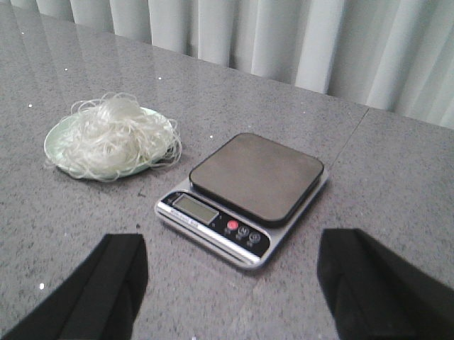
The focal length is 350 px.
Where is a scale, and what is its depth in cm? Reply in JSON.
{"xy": [240, 201], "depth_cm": 41.0}
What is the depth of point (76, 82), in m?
0.711
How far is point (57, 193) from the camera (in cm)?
45.9
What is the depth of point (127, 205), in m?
0.447
